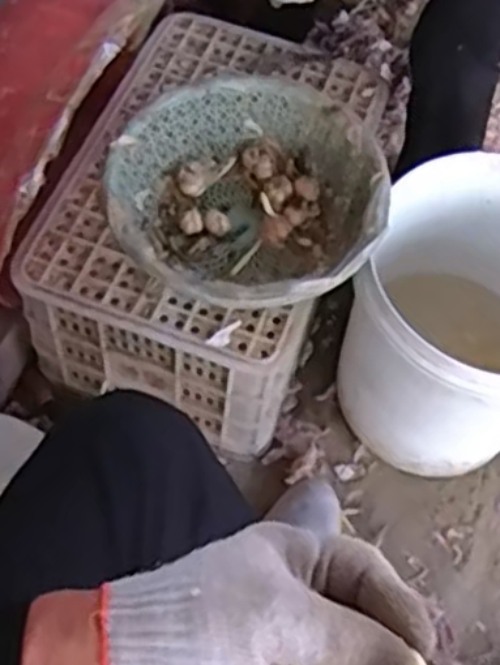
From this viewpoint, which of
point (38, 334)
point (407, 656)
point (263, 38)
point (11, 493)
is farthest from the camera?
point (263, 38)

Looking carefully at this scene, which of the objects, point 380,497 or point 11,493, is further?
point 380,497

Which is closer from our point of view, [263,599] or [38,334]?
[263,599]

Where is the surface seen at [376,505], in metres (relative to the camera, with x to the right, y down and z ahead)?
(0.193, 0.261, 1.317)

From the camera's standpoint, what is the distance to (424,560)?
1.28 metres

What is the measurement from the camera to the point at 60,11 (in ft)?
3.92

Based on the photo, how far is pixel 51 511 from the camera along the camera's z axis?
0.71 metres

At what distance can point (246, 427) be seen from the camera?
121.1cm

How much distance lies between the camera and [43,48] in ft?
4.03

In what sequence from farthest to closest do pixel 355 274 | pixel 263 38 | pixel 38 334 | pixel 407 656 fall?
pixel 263 38 → pixel 38 334 → pixel 355 274 → pixel 407 656

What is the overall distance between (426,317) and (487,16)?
453mm

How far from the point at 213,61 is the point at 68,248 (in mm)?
428

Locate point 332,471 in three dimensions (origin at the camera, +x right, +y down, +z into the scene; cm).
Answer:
(12.9, 21.6, 135.0)

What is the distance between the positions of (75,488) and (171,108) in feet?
1.96

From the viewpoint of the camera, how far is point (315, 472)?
4.378 feet

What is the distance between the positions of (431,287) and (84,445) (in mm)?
718

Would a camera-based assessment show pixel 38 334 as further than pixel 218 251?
Yes

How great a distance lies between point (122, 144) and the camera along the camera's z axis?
1066 mm

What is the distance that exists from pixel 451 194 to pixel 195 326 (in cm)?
39.0

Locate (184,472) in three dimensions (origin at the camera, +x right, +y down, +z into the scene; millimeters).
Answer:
(-55, 119, 739)

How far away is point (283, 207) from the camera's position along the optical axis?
113.2 centimetres

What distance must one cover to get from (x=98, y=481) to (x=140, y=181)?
0.52 meters

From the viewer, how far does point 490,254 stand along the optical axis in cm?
122.6
